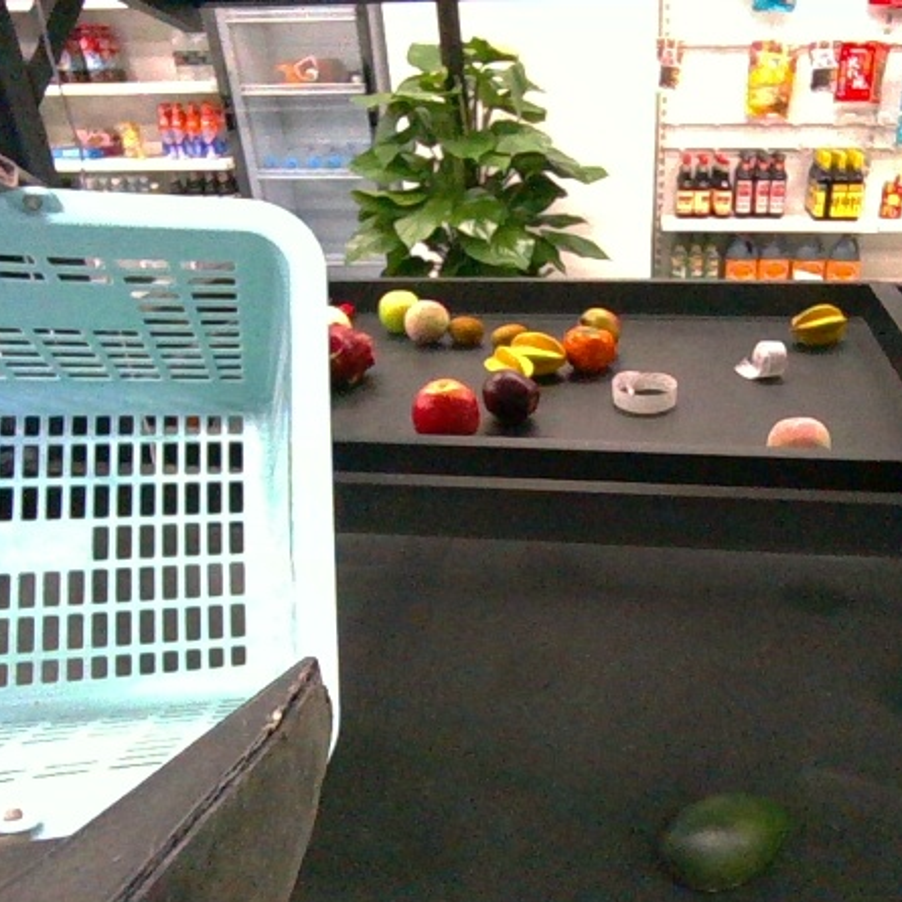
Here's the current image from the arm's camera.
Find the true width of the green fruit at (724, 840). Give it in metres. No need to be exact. 0.08 metres
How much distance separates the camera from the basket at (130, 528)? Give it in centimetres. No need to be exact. 51 centimetres
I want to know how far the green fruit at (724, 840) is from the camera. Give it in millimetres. 530 millimetres
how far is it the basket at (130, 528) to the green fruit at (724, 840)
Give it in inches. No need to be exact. 17 inches
